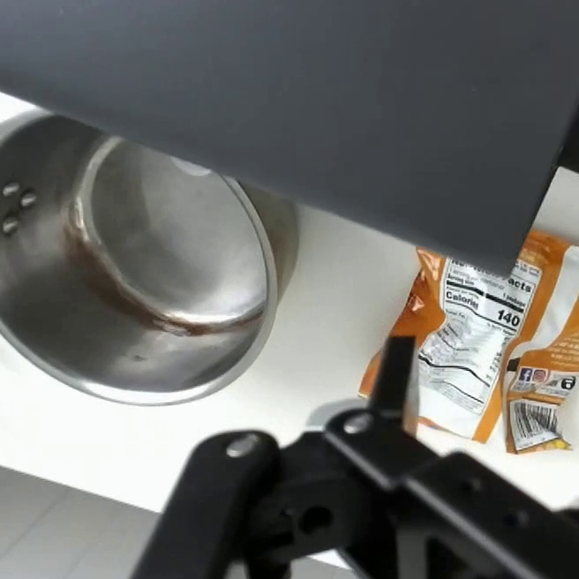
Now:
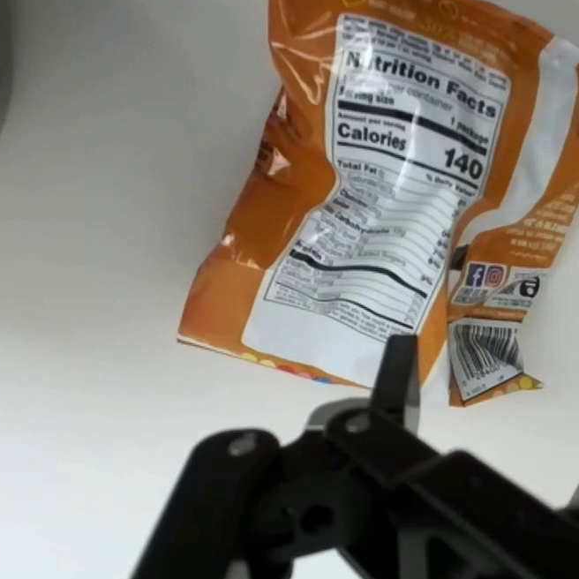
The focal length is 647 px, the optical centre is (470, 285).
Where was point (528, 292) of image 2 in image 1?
[566, 386]
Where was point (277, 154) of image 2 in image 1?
[418, 300]
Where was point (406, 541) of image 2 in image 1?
on the gripper
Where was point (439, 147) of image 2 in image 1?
[495, 309]
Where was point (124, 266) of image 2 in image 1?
[335, 351]
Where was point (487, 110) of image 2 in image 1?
[526, 288]
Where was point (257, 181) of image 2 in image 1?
[407, 312]
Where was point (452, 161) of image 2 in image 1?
[502, 317]
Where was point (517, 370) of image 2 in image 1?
[555, 435]
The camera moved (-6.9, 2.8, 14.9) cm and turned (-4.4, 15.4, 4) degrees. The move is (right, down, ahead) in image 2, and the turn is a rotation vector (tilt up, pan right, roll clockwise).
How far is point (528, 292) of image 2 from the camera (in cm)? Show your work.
Match in image 1: (566, 386)
Lens distortion: small
Corrected for the turn = (566, 386) rotated by (4.4, -15.4, -4) degrees = (396, 334)
Parallax in x = 396 − 528 = -132 px
Pixels from centre = 396 − 470 = -74 px
Depth = (focal length × move right − pixels from centre × move ahead) ÷ parallax = (647 × (-6.9) − (-74) × 14.9) ÷ (-132) = (-4464.3 − (-1102.6)) ÷ (-132) = -3361.7 ÷ (-132) = 25.5 cm
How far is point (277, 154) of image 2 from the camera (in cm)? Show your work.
Match in image 1: (418, 300)
Lens distortion: small
Corrected for the turn = (418, 300) rotated by (4.4, -15.4, -4) degrees = (234, 260)
Parallax in y = 260 − 154 = 106 px
Pixels from centre = 260 − 285 = -25 px
Depth = (focal length × move down − pixels from centre × move ahead) ÷ parallax = (647 × 2.8 − (-25) × 14.9) ÷ 106 = (1811.6 − (-372.5)) ÷ 106 = 2184.1 ÷ 106 = 20.6 cm
